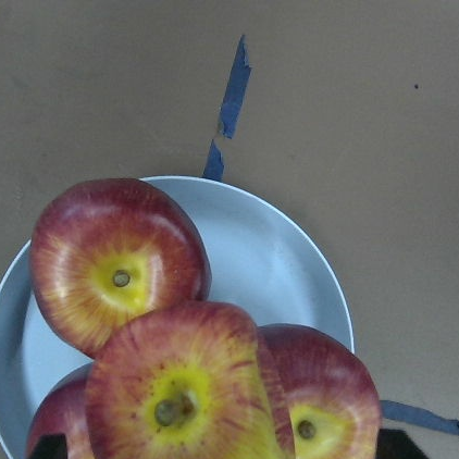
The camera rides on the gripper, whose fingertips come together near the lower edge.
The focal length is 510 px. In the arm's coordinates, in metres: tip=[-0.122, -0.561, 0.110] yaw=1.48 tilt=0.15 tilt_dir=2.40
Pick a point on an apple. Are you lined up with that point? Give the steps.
Apple: pixel (118, 252)
Where the gripper would land: (219, 444)
Offset right in the image ≈ -0.032 m
Offset up in the image ≈ 0.063 m
Image right, in the arm's axes = (cos(yaw), sin(yaw)) = (cos(1.48), sin(1.48)) = (0.091, 0.996)
Image up, in the arm's axes = (-sin(yaw), cos(yaw)) = (-0.996, 0.091)
Move = offset right × image right + offset up × image up = -0.032 × (0.091, 0.996) + 0.063 × (-0.996, 0.091) = (-0.066, -0.026) m
New position = tip + move = (-0.122, -0.561) + (-0.066, -0.026) = (-0.188, -0.587) m
Length of the move = √((-0.066)² + (-0.026)²) = 0.071 m
Lined up (within 0.02 m)? 0.071 ≥ 0.02, so no
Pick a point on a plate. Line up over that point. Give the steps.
Plate: pixel (270, 271)
Where the gripper would land: (219, 444)
Offset right in the image ≈ 0.044 m
Offset up in the image ≈ 0.054 m
Image right, in the arm's axes = (cos(yaw), sin(yaw)) = (cos(1.48), sin(1.48)) = (0.091, 0.996)
Image up, in the arm's axes = (-sin(yaw), cos(yaw)) = (-0.996, 0.091)
Move = offset right × image right + offset up × image up = 0.044 × (0.091, 0.996) + 0.054 × (-0.996, 0.091) = (-0.050, 0.049) m
New position = tip + move = (-0.122, -0.561) + (-0.050, 0.049) = (-0.172, -0.512) m
Length of the move = √((-0.050)² + 0.049²) = 0.070 m
Already lined up (within 0.02 m)? 0.070 ≥ 0.02, so no
